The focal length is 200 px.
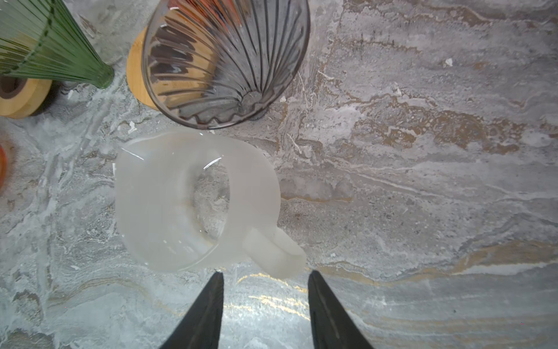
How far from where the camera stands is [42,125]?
0.265 meters

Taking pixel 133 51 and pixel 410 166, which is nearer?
pixel 410 166

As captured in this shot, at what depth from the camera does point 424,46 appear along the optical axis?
0.171 meters

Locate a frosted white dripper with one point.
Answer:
(168, 199)

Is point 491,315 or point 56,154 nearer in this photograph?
point 491,315

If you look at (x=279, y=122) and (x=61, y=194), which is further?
(x=61, y=194)

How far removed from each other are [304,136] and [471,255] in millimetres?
151

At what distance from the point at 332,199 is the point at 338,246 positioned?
38mm

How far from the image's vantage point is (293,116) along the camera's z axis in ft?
0.620

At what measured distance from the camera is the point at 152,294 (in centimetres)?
19.5

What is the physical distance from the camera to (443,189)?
154 millimetres

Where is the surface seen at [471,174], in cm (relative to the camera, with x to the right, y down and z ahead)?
(16.0, 0.3, 15.1)

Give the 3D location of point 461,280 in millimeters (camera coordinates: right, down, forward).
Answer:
(144, 75, 143)

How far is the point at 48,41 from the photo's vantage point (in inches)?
6.53

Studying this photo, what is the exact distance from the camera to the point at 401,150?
164 millimetres

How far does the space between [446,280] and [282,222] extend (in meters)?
0.129

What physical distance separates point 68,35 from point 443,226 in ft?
1.179

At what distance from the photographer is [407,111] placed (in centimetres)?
16.7
